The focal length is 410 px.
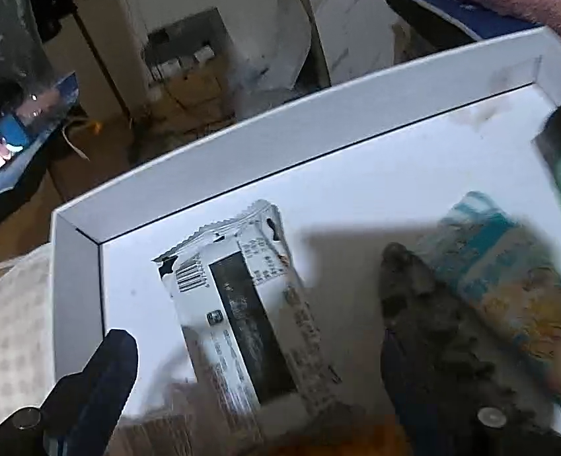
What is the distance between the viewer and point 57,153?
63.2 centimetres

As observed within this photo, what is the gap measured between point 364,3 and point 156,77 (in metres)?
0.725

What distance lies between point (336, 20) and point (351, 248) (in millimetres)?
1020

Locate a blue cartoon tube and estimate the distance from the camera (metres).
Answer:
(533, 309), 0.124 metres

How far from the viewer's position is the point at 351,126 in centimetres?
18.1

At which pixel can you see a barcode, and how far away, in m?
[191, 275], 0.162 m

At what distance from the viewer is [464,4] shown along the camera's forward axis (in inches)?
20.65

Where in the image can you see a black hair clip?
(441, 329)

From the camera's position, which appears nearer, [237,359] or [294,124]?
[237,359]

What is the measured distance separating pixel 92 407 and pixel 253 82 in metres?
1.453

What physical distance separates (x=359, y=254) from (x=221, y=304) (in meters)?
0.059

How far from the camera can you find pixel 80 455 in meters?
0.068

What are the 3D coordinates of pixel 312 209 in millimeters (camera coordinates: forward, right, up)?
(182, 15, 8)

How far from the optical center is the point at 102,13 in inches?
52.10

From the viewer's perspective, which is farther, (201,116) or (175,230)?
(201,116)

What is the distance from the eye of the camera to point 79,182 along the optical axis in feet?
2.438

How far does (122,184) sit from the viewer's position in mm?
177

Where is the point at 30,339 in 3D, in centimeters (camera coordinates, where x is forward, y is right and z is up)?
(19.1, -14.0, -6.3)

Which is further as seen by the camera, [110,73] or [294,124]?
[110,73]

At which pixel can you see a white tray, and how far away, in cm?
(203, 170), 18.3 cm

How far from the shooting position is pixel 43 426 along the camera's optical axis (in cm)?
6.6
